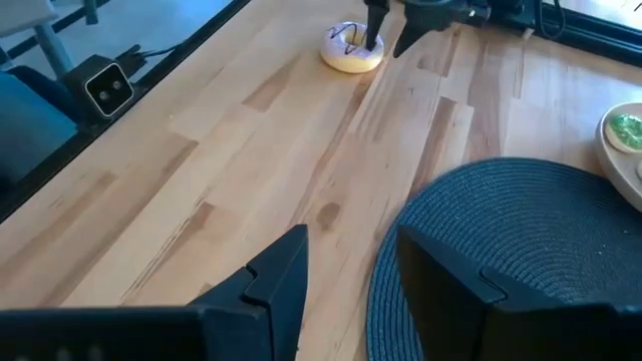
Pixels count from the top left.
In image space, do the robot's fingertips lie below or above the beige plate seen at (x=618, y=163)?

Below.

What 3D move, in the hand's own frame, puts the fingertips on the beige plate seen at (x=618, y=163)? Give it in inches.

right 12.5, down 2.1 and forward 10.0

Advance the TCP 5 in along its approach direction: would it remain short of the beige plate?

Yep.

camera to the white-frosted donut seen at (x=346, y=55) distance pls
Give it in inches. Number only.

16.1

